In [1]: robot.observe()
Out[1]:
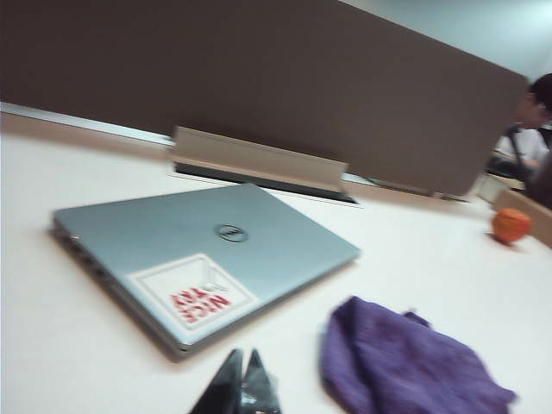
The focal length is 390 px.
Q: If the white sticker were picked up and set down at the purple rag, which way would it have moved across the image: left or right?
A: Right.
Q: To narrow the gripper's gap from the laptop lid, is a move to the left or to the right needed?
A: Left.
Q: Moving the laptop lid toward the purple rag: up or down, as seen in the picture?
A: Down.
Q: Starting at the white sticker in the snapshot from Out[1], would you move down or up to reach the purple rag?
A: Down.
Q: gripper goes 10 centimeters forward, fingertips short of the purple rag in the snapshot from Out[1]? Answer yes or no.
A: Yes.
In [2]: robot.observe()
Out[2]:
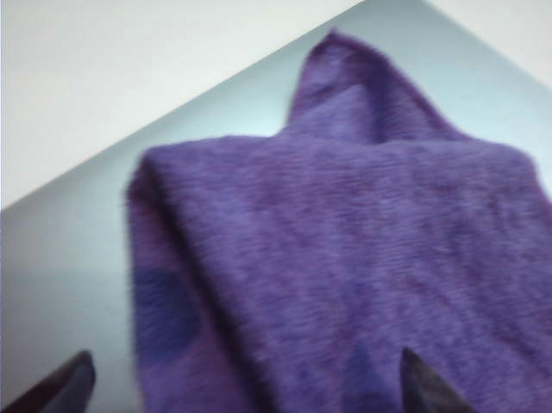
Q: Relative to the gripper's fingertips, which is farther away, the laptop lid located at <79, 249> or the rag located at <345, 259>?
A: The laptop lid.
